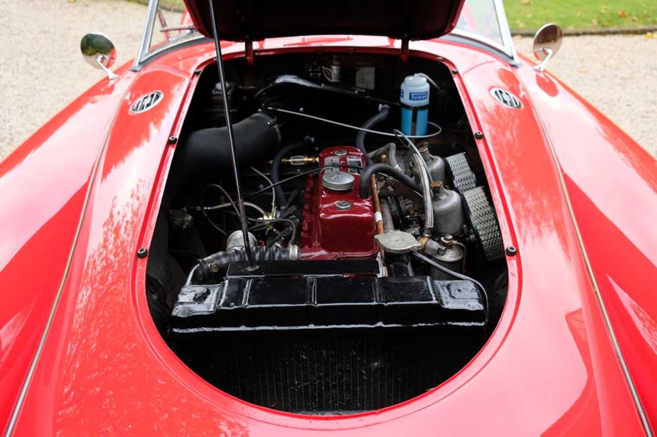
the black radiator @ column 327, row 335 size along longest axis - 0.49m
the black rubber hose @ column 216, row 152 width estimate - 0.10m
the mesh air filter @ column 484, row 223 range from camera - 1.48m
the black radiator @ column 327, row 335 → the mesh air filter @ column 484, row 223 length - 0.40m
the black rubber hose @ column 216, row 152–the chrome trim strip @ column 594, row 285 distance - 0.81m
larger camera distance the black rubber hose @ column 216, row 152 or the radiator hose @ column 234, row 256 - the black rubber hose
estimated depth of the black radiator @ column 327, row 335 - 1.26m
